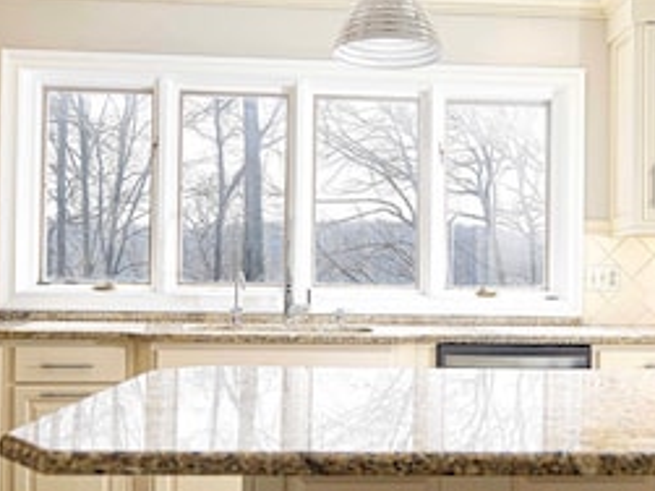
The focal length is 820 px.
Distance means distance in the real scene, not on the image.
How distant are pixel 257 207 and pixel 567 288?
1512 mm

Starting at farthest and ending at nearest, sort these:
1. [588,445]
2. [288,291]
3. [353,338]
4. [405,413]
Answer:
1. [288,291]
2. [353,338]
3. [405,413]
4. [588,445]

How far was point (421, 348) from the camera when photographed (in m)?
3.18

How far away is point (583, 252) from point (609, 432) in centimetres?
264

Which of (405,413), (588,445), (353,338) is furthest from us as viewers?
(353,338)

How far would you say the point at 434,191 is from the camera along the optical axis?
3.87m

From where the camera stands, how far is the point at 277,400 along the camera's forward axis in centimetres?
153

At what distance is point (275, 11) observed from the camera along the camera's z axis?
3.82 m

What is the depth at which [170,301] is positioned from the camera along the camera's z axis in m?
3.79

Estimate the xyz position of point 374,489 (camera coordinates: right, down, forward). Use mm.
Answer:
(82, 415, 1357)

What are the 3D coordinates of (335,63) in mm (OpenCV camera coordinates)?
(45, -822, 3811)

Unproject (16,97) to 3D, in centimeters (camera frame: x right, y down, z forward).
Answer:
(-138, -65, 379)

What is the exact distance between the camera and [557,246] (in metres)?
3.85

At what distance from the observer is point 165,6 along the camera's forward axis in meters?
3.82

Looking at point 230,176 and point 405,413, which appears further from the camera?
point 230,176

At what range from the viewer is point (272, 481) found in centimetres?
135

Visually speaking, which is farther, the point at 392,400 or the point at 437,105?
the point at 437,105

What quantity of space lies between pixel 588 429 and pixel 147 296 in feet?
9.26

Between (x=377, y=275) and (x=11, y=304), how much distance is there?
65.5 inches

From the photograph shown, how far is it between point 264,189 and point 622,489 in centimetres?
274

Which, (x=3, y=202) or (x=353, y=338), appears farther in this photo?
(x=3, y=202)

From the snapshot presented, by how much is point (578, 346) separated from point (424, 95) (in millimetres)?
1426

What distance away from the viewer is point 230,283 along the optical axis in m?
3.85
